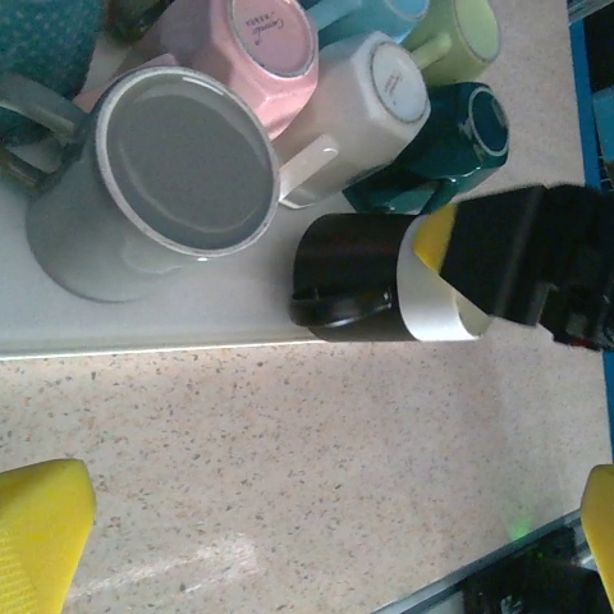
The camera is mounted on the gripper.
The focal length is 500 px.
Which way in the image should the matte pink mug seen at (256, 45) be dragged so it ends up nearer the dark mug seen at (363, 288), right or left?
1. right
2. left
1. right

If a grayscale depth render shows close things white and distant things black, which would be blacker, the matte pink mug seen at (256, 45) or the teal mug seen at (458, 150)?
1. the teal mug
2. the matte pink mug
1. the teal mug

Which appears later when sweeping across the photo from right to left, the teal mug seen at (458, 150) or the dark mug seen at (363, 288)?
1. the teal mug
2. the dark mug
2. the dark mug

If I'm looking into the lens and want the matte pink mug seen at (256, 45) moved next to the teal mug seen at (458, 150), do I move it to my left or right?
1. left
2. right
1. left

Does the teal mug seen at (458, 150) fall short of being as close to the camera as the matte pink mug seen at (256, 45)?
1. yes
2. no
1. yes

